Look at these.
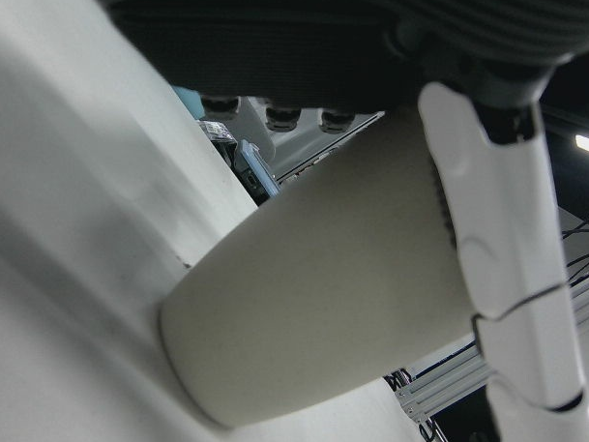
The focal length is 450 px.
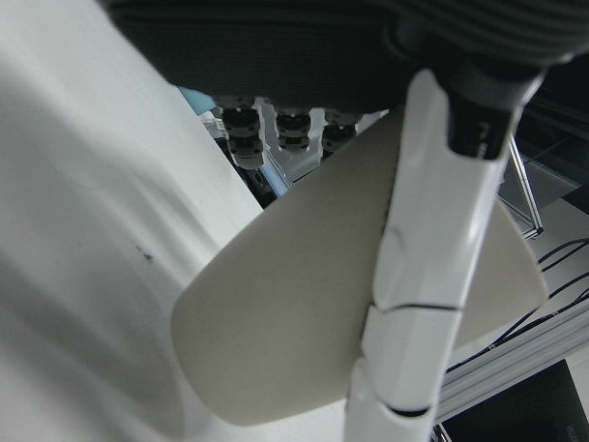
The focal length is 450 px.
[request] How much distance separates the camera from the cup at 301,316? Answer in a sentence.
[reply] From the viewpoint of this photo, the cup at 301,316 is 11.4 centimetres away.
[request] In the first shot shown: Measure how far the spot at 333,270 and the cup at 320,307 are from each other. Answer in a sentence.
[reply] The segment joining the spot at 333,270 and the cup at 320,307 has a length of 1.1 centimetres.
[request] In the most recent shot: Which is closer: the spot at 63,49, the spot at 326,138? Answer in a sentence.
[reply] Between the spot at 63,49 and the spot at 326,138, the one that comes first in depth is the spot at 326,138.
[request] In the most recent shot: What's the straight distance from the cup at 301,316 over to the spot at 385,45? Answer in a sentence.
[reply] Measured in 3D, the distance from the cup at 301,316 to the spot at 385,45 is 6.7 centimetres.
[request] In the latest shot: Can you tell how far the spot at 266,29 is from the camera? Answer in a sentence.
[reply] The spot at 266,29 appears at a camera distance of 7.7 centimetres.
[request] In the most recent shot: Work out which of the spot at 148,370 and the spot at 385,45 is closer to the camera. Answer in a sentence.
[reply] Comparing the spot at 148,370 and the spot at 385,45, the smaller distance from the camera belongs to the spot at 385,45.
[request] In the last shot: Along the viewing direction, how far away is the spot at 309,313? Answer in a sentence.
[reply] The camera depth at the spot at 309,313 is 11.3 centimetres.
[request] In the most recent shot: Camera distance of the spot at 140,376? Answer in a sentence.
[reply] The depth of the spot at 140,376 is 15.1 centimetres.
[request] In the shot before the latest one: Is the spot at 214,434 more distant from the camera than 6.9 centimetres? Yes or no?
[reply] Yes.
